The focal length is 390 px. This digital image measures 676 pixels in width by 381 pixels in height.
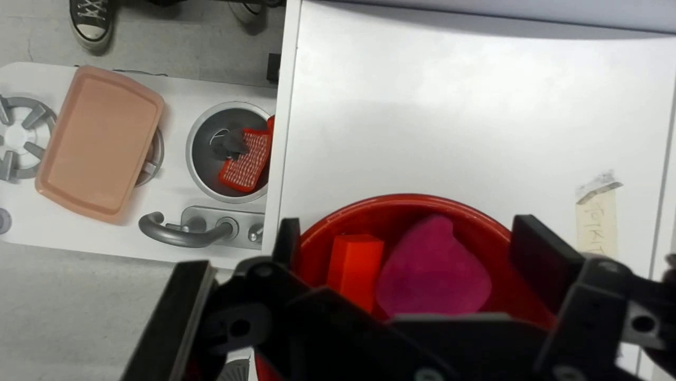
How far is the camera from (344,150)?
0.254 m

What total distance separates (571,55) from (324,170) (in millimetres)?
173

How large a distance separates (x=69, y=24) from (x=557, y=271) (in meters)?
1.326

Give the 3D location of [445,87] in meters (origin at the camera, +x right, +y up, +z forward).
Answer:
(0.070, 0.066, 0.251)

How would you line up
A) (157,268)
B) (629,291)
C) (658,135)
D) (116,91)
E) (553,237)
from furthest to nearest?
(157,268) > (116,91) > (658,135) > (553,237) > (629,291)

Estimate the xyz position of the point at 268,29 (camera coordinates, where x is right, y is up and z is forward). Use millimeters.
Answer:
(-186, 432, 1045)

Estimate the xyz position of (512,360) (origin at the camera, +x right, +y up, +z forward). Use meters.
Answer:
(0.038, -0.036, 0.083)

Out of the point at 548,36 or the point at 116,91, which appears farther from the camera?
the point at 116,91

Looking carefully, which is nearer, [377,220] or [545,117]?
[377,220]

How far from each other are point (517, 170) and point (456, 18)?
10.5 cm

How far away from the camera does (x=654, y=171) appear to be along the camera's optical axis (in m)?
0.246

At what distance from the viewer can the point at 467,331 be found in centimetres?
9.2

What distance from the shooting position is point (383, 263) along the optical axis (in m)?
0.236

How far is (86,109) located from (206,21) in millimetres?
549

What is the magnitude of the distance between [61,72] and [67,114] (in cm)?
7.8

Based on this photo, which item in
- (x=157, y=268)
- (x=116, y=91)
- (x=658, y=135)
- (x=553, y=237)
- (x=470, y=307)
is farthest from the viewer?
(x=157, y=268)

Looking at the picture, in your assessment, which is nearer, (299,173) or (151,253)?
(299,173)

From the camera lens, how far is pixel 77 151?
2.014ft

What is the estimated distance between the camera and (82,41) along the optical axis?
100.6cm

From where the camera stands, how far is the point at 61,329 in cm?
111.0

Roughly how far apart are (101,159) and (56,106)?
11.9 centimetres

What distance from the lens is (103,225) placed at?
0.637 metres

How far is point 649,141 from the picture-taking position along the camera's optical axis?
0.804ft
